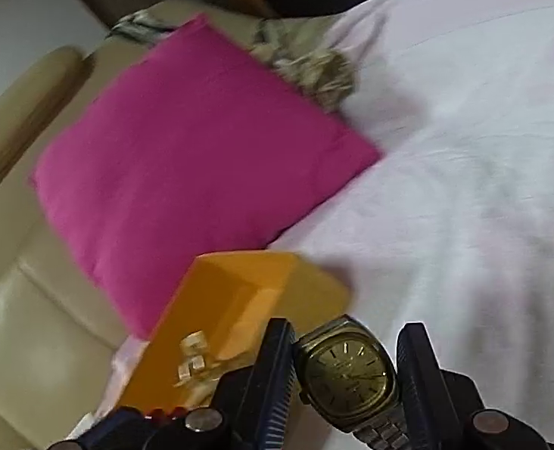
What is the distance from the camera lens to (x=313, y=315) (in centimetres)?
33.9

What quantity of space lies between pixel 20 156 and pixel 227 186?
0.500 metres

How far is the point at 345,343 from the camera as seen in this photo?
114 mm

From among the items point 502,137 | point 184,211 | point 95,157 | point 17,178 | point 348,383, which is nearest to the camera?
point 348,383

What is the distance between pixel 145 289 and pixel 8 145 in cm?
46.2

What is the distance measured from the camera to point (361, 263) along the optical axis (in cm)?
39.0

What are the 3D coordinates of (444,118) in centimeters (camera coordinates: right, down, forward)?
(18.8, -12.1, 49.4)

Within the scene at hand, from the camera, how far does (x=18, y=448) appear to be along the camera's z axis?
0.677m

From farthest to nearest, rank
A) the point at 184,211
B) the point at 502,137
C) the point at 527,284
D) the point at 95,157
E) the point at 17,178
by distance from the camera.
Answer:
the point at 17,178 > the point at 95,157 > the point at 184,211 > the point at 502,137 > the point at 527,284

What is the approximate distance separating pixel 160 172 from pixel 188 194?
0.046 meters

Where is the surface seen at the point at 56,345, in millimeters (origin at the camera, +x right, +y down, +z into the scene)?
(-329, 176, 617)

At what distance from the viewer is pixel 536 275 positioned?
0.250 metres

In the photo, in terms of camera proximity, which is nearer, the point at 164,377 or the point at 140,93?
the point at 164,377

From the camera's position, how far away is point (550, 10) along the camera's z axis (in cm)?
37.2

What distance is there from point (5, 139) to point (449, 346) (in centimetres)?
80.1

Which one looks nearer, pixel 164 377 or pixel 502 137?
pixel 502 137

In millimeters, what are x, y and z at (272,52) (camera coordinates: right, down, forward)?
(-13, -273, 706)

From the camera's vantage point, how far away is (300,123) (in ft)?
1.759

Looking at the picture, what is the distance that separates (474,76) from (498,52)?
0.040 m

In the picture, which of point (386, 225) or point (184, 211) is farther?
point (184, 211)

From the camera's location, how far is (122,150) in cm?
55.3

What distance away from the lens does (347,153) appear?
522 mm

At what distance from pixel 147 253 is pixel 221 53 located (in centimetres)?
28.4
